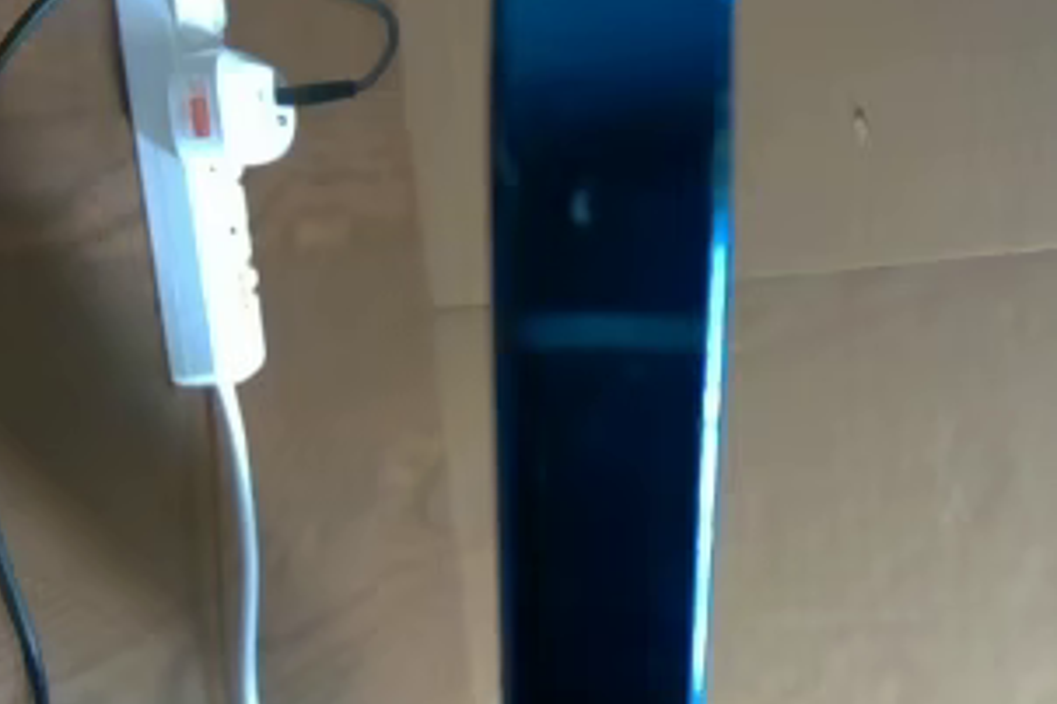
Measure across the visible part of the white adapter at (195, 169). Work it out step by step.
True size ≈ 6.2 cm
Endpoints: (142, 178), (281, 156)
Size in pixels = √((281 - 142)² + (178 - 156)²) = 141 px
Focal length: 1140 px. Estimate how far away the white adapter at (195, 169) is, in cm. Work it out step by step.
Distance = focal length · true size / size in pixels = 1140 · 6.2 / 141 = 50.1 cm
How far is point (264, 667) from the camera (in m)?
0.60
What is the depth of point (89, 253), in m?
0.47
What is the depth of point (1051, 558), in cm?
90.5
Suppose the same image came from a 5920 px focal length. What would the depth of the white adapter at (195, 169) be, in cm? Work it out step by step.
Distance = focal length · true size / size in pixels = 5920 · 6.2 / 141 = 260.3 cm
